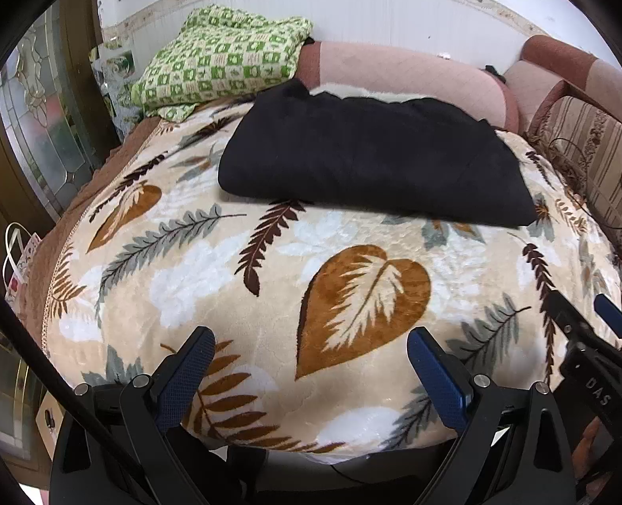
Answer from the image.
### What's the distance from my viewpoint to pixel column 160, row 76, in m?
0.471 m.

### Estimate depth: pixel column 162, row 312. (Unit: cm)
21.2 cm.

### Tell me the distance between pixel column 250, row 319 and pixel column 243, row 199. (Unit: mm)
182 mm.

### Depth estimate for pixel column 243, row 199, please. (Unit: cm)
32.7 cm.

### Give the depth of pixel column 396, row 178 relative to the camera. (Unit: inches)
10.2 in.

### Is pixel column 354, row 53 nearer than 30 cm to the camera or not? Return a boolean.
False

